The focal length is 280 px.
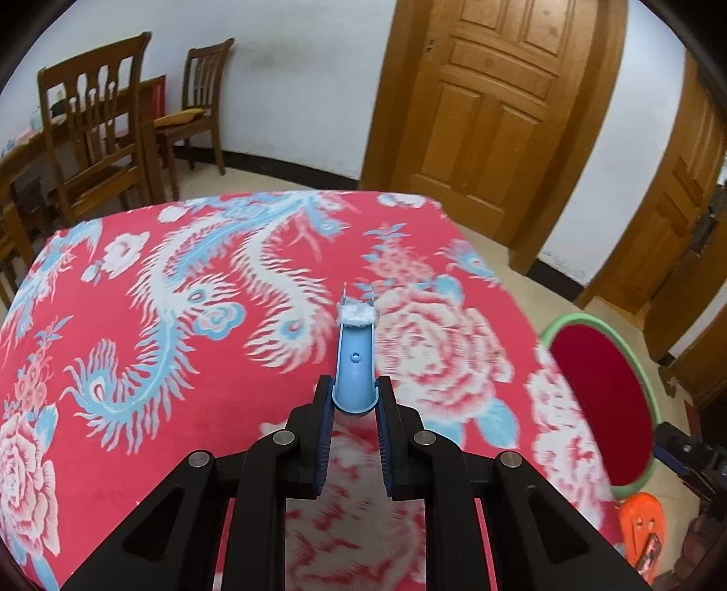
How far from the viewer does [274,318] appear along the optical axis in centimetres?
19.1

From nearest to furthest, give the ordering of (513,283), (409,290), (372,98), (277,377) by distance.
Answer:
(277,377) → (409,290) → (372,98) → (513,283)

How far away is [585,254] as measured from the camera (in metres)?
1.037

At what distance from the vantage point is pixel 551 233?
107.0 centimetres

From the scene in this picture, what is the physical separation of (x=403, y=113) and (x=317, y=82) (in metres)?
0.465

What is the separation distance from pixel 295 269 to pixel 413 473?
19.1 cm

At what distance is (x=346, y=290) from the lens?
0.221m

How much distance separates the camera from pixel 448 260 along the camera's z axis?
0.274 meters

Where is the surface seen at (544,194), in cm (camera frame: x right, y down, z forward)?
(91.3, -56.7, 106.4)

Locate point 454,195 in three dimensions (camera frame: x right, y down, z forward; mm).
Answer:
(530, -628, 1377)

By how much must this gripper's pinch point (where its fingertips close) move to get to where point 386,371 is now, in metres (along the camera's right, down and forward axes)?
(0.019, 0.004, 0.048)

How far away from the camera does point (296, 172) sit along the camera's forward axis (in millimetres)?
1460

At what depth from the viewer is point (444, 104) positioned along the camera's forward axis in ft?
3.518

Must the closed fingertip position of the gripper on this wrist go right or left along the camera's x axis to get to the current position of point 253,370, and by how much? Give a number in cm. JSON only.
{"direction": "left", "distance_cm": 6.4}

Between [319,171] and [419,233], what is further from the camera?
[319,171]

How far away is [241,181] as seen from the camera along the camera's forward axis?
1473mm

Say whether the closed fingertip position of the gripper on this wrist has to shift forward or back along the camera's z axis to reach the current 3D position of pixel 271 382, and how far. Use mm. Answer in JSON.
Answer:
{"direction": "forward", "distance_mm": 29}

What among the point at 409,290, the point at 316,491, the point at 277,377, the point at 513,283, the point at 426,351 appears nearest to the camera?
the point at 316,491

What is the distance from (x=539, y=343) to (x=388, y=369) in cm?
15.1

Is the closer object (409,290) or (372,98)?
(409,290)

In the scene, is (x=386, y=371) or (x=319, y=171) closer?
(x=386, y=371)

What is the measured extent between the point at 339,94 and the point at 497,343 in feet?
4.567

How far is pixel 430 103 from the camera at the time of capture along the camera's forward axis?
1097mm

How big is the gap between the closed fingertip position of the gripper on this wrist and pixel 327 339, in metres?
0.062

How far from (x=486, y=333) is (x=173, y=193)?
169.0cm

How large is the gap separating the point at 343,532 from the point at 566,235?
4.751 ft

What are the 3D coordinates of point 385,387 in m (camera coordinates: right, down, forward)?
(0.011, 0.030, 0.109)
